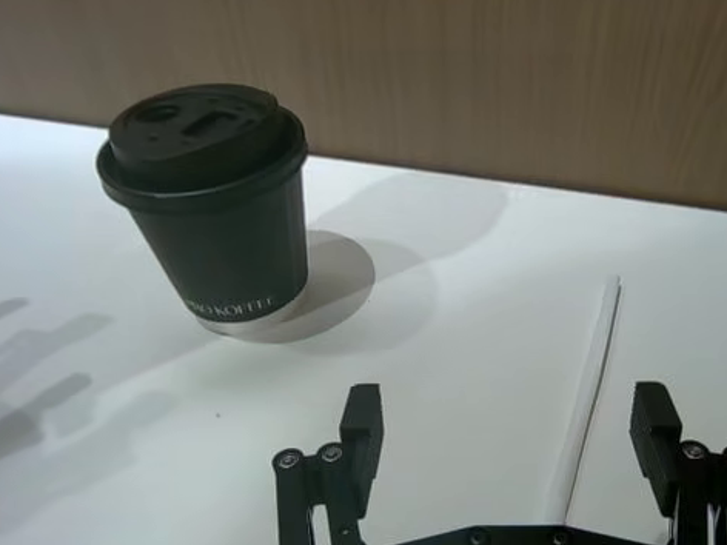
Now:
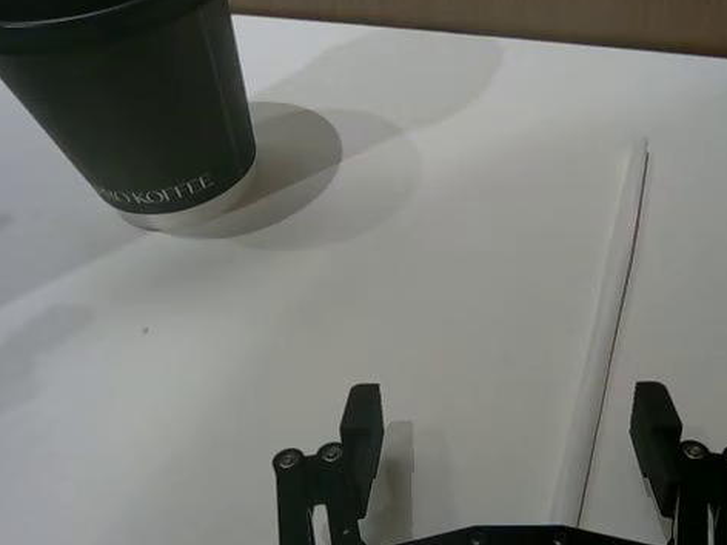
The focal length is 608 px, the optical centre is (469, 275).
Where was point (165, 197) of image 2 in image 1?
[239, 311]
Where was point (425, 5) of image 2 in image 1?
[447, 155]
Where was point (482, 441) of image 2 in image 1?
[476, 515]
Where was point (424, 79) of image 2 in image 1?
[443, 216]
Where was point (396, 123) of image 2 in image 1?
[419, 253]
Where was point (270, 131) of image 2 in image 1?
[318, 256]
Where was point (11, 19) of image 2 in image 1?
[159, 191]
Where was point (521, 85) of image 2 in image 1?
[521, 224]
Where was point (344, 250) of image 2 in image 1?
[374, 357]
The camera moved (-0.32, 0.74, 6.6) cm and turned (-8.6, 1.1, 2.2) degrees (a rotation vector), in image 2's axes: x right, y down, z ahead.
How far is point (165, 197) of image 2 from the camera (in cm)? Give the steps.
In image 1: (239, 311)
Lens distortion: small
Without the rotation = (239, 311) rotated by (8.6, -1.1, -2.2) degrees = (225, 229)
Parallax in x = 225 − 165 = 60 px
Pixels from centre = 225 − 469 = -244 px
Depth = (focal length × move right − pixels from centre × move ahead) ÷ parallax = (608 × (-0.32) − (-244) × 6.6) ÷ 60 = (-194.56 − (-1610.4)) ÷ 60 = 1415.84 ÷ 60 = 23.6 cm
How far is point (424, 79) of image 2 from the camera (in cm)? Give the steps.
In image 1: (443, 216)
Lens distortion: small
Without the rotation = (443, 216) rotated by (8.6, -1.1, -2.2) degrees = (426, 123)
Parallax in y = 123 − 79 = 44 px
Pixels from centre = 123 − 275 = -152 px
Depth = (focal length × move down − pixels from centre × move ahead) ÷ parallax = (608 × 0.74 − (-152) × 6.6) ÷ 44 = (449.92 − (-1003.2)) ÷ 44 = 1453.12 ÷ 44 = 33.0 cm
